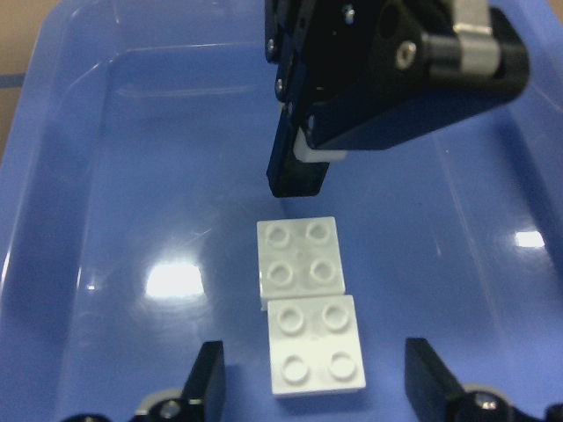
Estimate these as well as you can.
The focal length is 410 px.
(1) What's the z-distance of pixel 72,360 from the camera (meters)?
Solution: 0.160 m.
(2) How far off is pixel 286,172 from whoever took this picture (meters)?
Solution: 0.159 m.
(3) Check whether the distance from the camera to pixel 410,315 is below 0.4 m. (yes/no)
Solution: Yes.
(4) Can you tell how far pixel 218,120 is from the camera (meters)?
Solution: 0.214 m.
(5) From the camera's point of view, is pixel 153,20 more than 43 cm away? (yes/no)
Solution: No.
